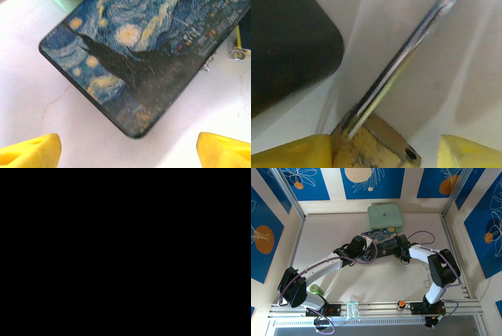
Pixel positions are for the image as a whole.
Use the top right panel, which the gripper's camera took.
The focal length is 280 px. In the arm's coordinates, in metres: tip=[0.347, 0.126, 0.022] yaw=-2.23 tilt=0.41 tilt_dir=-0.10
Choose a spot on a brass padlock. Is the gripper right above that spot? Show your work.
Brass padlock: pixel (372, 162)
Where the gripper would land: (385, 148)
Gap right in the image: about -0.003 m
Gap up in the image: about -0.002 m
Image right, in the arm's axes = (cos(yaw), sin(yaw)) = (cos(-2.23), sin(-2.23)) = (-0.612, -0.790)
Image up, in the arm's axes = (-sin(yaw), cos(yaw)) = (0.790, -0.612)
Move = gap right * image right + gap up * image up = -0.003 * (-0.612, -0.790) + (-0.002) * (0.790, -0.612) = (0.000, 0.004) m
Goal = tip + move = (0.347, 0.126) + (0.000, 0.004) = (0.347, 0.130) m
Distance to move = sqrt(0.000^2 + 0.004^2) = 0.004 m
Lined up (within 0.02 m)? 0.004 < 0.02, so yes
